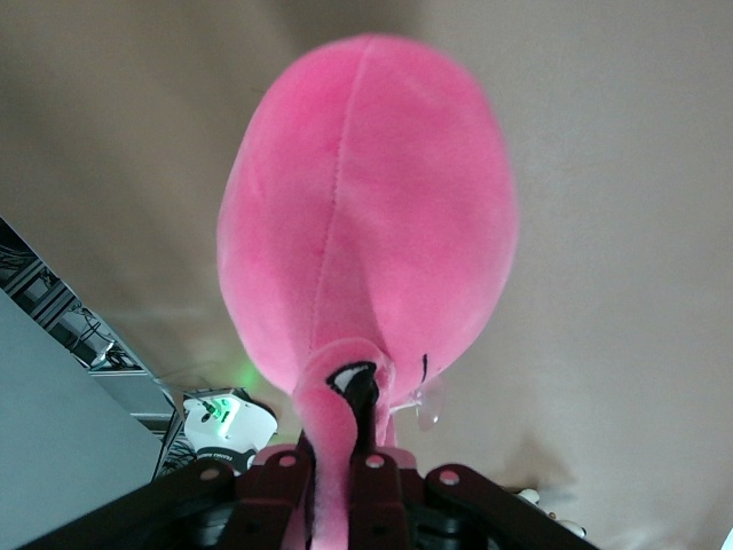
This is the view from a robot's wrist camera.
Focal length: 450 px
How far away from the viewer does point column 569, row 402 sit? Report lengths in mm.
About 797 millimetres

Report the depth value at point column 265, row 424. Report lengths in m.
About 1.019 metres

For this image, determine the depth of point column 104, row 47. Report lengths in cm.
About 48.7 centimetres

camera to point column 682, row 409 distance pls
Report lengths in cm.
About 75.4 centimetres

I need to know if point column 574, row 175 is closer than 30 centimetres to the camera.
Nope

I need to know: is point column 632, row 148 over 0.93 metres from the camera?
Nope

